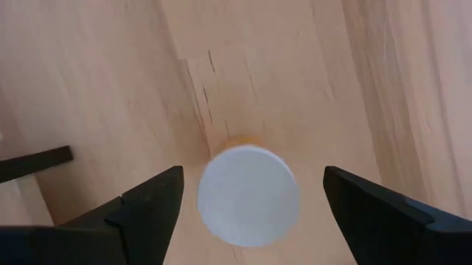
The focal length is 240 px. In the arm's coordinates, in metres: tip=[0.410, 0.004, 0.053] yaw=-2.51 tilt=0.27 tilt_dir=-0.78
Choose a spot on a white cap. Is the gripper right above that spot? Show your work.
White cap: at (248, 194)
Where the gripper would land: (257, 175)
Error right in the image ~ -0.004 m
Error up in the image ~ -0.006 m
Image right, in the arm's axes = (cos(yaw), sin(yaw)) = (cos(-2.51), sin(-2.51)) = (-0.807, -0.590)
Image up, in the arm's axes = (-sin(yaw), cos(yaw)) = (0.590, -0.807)
Move = error right * image right + error up * image up = -0.004 * (-0.807, -0.590) + (-0.006) * (0.590, -0.807) = (0.000, 0.007) m
New position = tip + move = (0.410, 0.004) + (0.000, 0.007) = (0.410, 0.011) m
Length of the move = sqrt(0.000**2 + 0.007**2) = 0.007 m
Lined up (within 0.02 m)? 0.007 < 0.02, so yes
